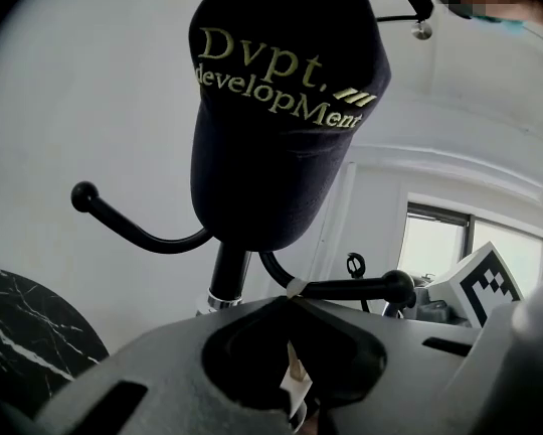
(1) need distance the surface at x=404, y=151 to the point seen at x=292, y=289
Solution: 1604 millimetres.
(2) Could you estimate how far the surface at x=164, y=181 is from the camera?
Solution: 567 millimetres.
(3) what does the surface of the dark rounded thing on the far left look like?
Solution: It's black with thin white veins, like marble.
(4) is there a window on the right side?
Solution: Yes, a dark-framed one.
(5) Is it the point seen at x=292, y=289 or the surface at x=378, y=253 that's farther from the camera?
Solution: The surface at x=378, y=253.
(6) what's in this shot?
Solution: A dark embroidered cap hangs on a black rack with ball-ended hooks, seen from low down in a white room, with black gripper fingers at the bottom.
